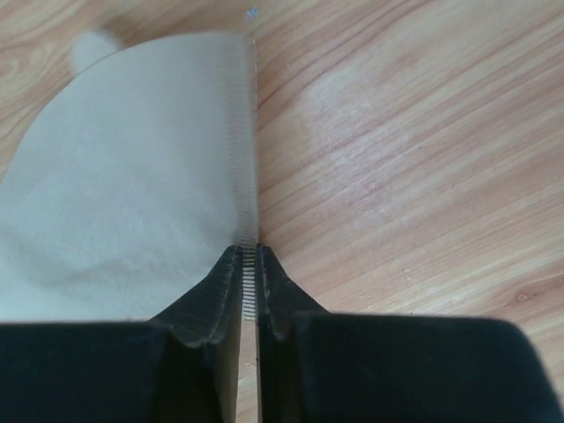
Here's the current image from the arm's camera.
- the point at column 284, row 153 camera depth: 0.135m
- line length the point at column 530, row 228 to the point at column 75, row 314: 0.187m
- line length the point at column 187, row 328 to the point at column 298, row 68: 0.090m
